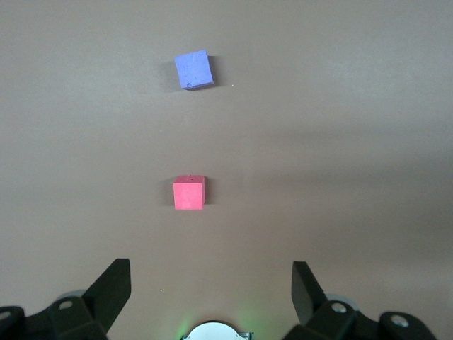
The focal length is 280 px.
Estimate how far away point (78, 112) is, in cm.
58.9
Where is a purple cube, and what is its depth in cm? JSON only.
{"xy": [194, 70], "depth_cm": 51.7}
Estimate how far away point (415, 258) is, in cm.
68.3
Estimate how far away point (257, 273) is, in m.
0.689
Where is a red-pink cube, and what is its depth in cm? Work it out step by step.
Pixel: (188, 193)
Edges: (188, 176), (188, 210)
Span in pixels = 210 - 176 = 34 px
Actual span ≈ 7.4 cm
Depth = focal length * actual span / span in pixels = 280 * 7.4 / 34 = 60.9 cm
